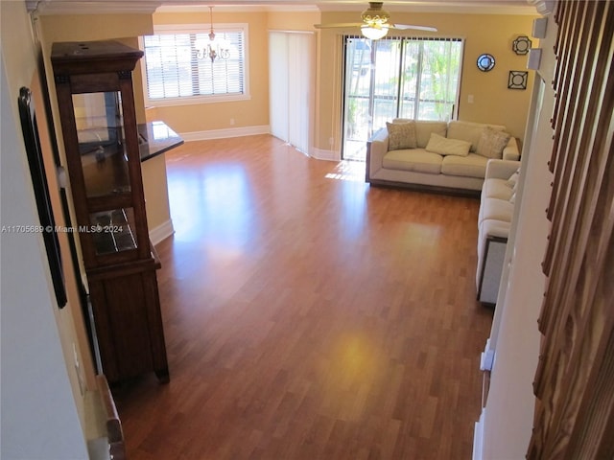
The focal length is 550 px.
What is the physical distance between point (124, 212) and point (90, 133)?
53 centimetres

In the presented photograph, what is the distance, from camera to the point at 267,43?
33.2 ft

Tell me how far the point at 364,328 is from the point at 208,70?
22.9 feet

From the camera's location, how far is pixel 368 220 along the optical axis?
263 inches

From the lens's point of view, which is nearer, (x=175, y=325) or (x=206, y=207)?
(x=175, y=325)

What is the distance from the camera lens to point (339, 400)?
3.74 meters

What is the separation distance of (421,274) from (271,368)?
2.03 metres

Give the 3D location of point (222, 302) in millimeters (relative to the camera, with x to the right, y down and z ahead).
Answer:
(-752, 642, 4879)

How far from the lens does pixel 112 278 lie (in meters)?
3.47

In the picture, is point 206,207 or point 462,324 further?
point 206,207

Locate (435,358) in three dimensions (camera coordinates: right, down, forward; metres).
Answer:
(0.97, 0.98, 4.18)

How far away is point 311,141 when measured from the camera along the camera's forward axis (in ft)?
30.3

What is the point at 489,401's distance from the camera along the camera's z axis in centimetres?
320

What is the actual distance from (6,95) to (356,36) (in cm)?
788

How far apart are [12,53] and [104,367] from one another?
261 cm

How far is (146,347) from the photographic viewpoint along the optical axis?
147 inches

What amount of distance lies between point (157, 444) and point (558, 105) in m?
2.92

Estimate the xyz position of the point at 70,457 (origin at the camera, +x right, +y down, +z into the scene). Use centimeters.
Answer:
(-59, 57, 137)

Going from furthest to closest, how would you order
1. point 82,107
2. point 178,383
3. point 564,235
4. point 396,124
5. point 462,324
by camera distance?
point 396,124 > point 462,324 > point 178,383 > point 82,107 > point 564,235

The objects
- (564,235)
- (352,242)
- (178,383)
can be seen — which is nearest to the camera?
(564,235)

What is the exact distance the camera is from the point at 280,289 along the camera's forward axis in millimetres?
5098

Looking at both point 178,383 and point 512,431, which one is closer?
point 512,431

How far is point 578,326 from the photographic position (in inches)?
35.0
